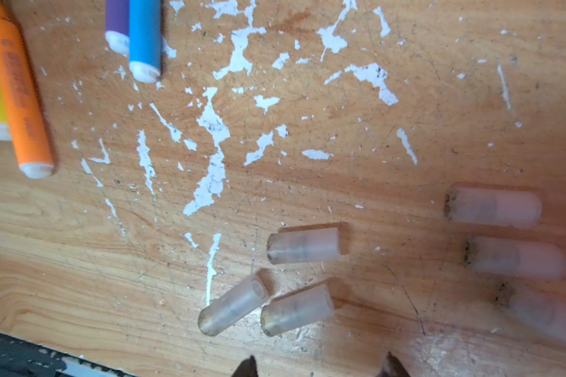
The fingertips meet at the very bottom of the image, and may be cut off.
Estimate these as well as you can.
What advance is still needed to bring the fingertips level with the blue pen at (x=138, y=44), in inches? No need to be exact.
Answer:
5 in
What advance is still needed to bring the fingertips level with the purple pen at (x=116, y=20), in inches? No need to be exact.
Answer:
5 in
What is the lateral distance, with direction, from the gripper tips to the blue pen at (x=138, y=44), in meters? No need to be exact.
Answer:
0.10 m to the left
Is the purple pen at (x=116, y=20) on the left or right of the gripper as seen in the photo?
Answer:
left
